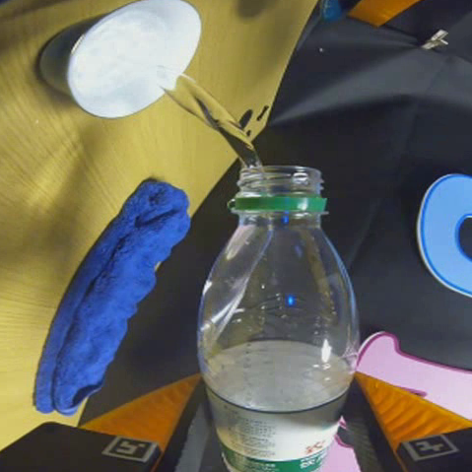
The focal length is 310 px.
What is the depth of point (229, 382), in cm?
10.4
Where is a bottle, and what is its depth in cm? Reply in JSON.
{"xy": [277, 333], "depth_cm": 10.1}
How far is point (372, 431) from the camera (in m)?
0.090
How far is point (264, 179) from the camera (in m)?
0.103
